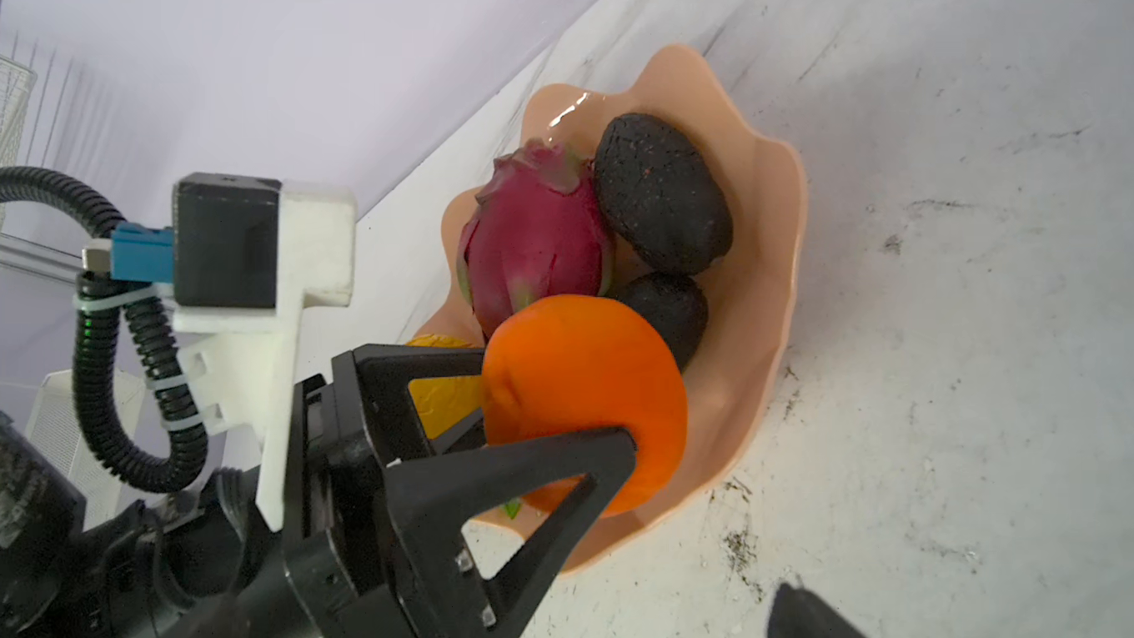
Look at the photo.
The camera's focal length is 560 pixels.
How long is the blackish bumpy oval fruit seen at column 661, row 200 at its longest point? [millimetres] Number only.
84
